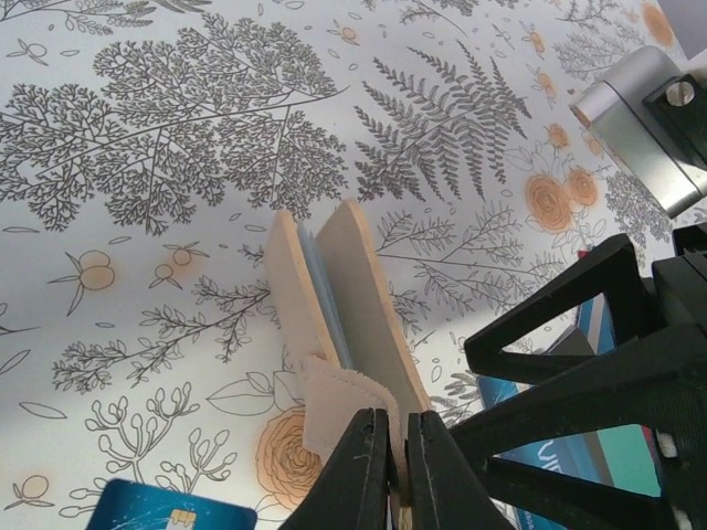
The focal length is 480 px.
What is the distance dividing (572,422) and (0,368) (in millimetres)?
176

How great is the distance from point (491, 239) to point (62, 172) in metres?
0.207

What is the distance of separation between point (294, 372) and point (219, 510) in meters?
0.057

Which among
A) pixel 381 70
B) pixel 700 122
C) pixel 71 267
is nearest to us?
pixel 700 122

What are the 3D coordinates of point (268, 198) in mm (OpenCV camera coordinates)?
(-38, -30, 219)

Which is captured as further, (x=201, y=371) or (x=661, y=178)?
(x=201, y=371)

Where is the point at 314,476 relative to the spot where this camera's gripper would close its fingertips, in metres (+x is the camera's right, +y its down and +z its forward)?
(-0.025, 0.051, 0.099)

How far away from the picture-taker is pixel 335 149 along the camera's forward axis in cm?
24.1

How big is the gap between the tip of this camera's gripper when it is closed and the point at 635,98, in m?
0.096

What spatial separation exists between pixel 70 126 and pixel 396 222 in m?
0.145

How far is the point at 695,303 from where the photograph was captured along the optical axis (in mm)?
114

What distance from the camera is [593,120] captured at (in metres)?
0.114

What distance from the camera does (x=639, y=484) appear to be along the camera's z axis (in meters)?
0.263

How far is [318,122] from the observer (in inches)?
9.53

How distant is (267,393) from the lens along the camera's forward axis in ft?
0.643

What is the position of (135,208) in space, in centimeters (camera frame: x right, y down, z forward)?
(-8.5, -2.2, 19.4)

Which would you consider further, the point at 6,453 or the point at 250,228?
the point at 250,228

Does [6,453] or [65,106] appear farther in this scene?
[65,106]

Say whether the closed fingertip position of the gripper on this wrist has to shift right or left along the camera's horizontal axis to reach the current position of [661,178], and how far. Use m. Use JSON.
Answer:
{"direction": "right", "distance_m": 0.068}

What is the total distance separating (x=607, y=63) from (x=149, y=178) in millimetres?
368

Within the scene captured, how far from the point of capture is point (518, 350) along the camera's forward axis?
0.845ft

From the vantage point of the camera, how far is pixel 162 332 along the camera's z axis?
7.32 inches

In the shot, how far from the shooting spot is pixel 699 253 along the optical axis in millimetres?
140

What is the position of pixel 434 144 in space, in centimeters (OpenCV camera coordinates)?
(4.7, -6.9, 27.1)

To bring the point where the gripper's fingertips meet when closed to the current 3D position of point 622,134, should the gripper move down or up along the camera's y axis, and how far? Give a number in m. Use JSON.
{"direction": "up", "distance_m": 0.067}

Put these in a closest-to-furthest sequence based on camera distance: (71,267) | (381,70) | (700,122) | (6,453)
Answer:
(700,122), (6,453), (71,267), (381,70)

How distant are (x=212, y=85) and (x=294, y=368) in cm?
13.3
